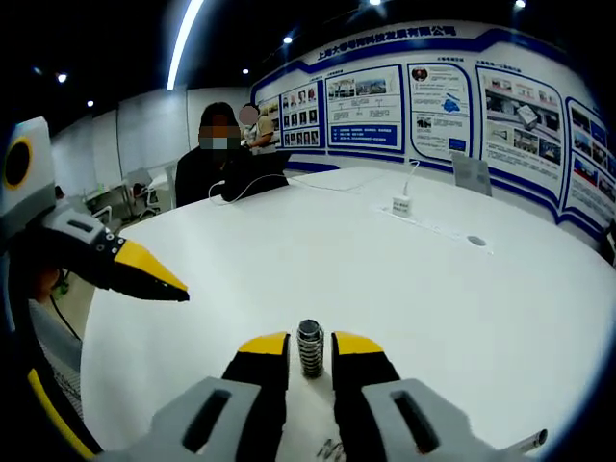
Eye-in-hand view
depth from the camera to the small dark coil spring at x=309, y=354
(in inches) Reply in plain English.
The small dark coil spring at x=309, y=354 sits 4.2 inches from the camera.

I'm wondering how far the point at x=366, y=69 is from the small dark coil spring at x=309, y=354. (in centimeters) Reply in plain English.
A string stretched from the small dark coil spring at x=309, y=354 to the point at x=366, y=69 would measure 272.9 centimeters.

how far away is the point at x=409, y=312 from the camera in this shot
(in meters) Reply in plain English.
Along the camera's viewing axis, the point at x=409, y=312 is 0.172 meters out.

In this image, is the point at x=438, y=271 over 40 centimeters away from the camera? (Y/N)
N

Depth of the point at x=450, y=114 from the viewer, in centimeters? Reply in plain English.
Seen from the camera, the point at x=450, y=114 lies at a depth of 131.1 centimeters.

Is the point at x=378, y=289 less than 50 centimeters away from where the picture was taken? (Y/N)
Y

